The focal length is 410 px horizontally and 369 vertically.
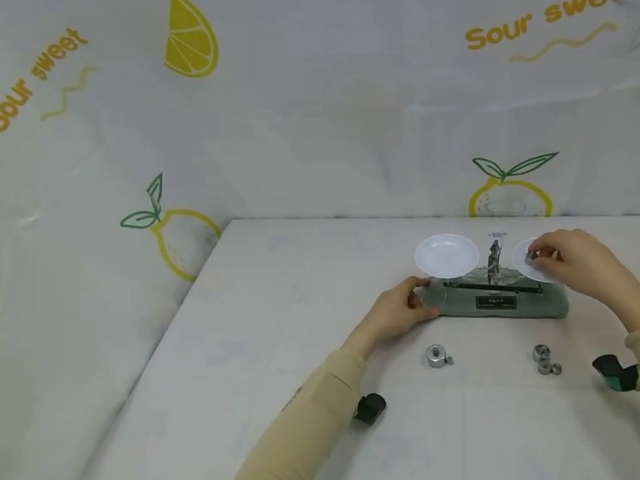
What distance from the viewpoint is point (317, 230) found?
76.6 centimetres

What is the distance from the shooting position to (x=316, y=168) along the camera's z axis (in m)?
0.649

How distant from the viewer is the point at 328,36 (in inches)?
18.41

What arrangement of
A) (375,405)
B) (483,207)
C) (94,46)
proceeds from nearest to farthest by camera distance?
1. (375,405)
2. (94,46)
3. (483,207)

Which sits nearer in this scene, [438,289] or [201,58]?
[201,58]

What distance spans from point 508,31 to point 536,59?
1.88 inches

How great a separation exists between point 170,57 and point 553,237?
1.691ft

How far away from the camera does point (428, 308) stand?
0.551 m

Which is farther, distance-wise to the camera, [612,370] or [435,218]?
[435,218]

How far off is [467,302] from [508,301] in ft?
0.178

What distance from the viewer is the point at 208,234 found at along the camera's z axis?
0.813 meters

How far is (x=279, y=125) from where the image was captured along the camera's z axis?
1.918 ft

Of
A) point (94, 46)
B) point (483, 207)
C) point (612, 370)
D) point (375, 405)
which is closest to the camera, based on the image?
point (612, 370)

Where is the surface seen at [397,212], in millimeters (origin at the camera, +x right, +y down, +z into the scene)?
(137, -55, 712)

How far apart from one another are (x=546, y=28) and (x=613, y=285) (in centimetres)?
29.7

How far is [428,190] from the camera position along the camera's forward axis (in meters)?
0.634

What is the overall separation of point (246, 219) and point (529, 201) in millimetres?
519

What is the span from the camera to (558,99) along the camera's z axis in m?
0.438

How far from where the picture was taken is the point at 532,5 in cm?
36.3

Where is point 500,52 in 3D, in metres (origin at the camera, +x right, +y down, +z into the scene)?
(0.192, -0.222, 0.405)

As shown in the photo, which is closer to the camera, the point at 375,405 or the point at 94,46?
the point at 375,405

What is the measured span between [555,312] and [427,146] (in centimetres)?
30.4

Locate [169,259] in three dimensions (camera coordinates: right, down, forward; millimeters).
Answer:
(-239, 34, 720)
